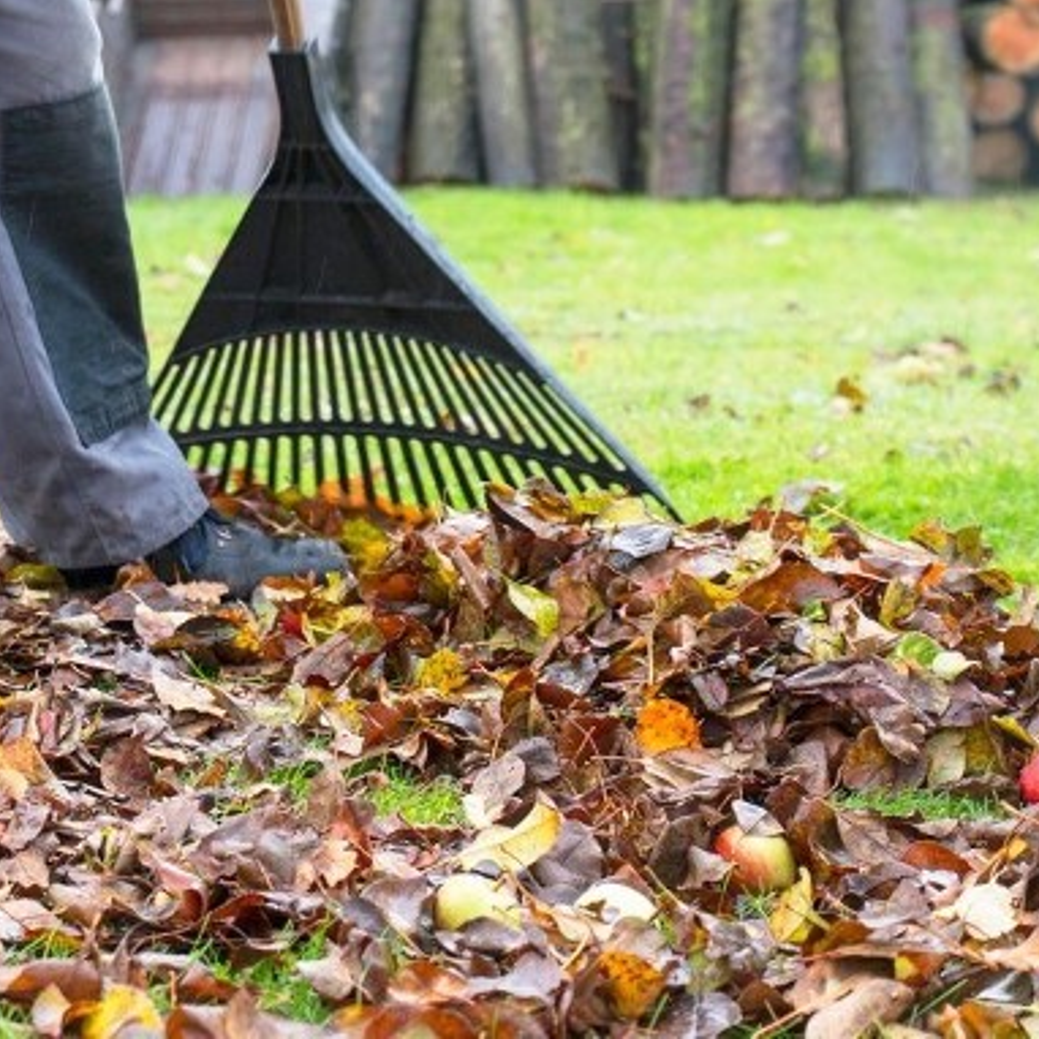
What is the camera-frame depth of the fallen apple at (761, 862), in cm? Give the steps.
Opposite edges: (716, 853), (793, 853)
Actual span across the line of sight ≈ 7.2 cm
Span in pixels = 793 - 716 = 77 px
Focal length ≈ 2490 px
Distance = focal length × actual span / span in pixels = 2490 × 7.2 / 77 = 232.8 cm
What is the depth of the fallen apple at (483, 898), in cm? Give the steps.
Opposite edges: (434, 910), (520, 903)
Actual span across the line of sight ≈ 7.5 cm
Span in pixels = √((520 - 434)² + (910 - 903)²) = 86 px
Distance = focal length × actual span / span in pixels = 2490 × 7.5 / 86 = 217.2 cm
